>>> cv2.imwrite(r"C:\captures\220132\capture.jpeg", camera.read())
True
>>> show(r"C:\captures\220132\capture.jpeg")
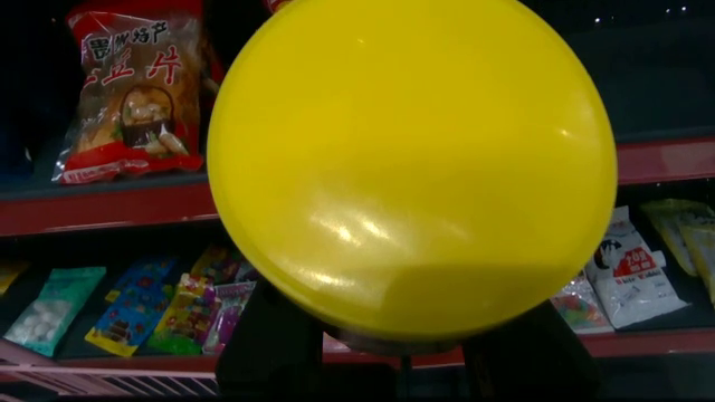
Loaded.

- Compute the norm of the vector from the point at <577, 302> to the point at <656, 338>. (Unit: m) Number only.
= 0.139
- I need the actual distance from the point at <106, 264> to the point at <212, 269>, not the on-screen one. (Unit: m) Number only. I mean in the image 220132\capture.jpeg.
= 0.295
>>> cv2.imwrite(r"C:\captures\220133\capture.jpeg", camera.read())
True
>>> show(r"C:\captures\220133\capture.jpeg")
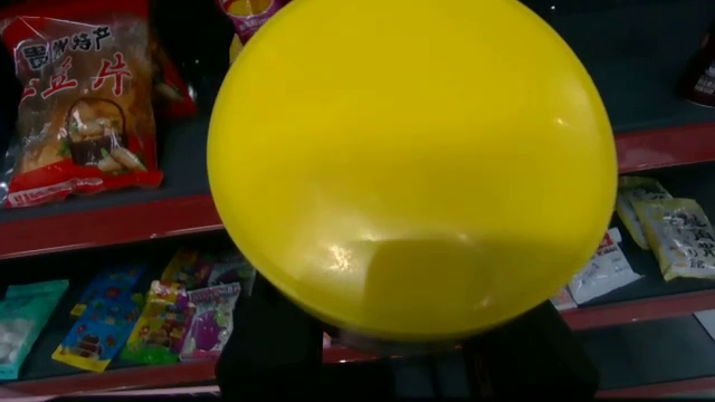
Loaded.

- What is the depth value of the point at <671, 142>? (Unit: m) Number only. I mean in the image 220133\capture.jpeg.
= 0.354
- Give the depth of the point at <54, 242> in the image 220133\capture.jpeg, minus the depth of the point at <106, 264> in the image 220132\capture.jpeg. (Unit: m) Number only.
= -0.485
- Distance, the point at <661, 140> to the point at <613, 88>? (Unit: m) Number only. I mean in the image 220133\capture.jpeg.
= 0.089
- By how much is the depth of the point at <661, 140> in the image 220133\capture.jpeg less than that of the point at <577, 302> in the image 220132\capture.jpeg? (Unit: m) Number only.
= 0.292
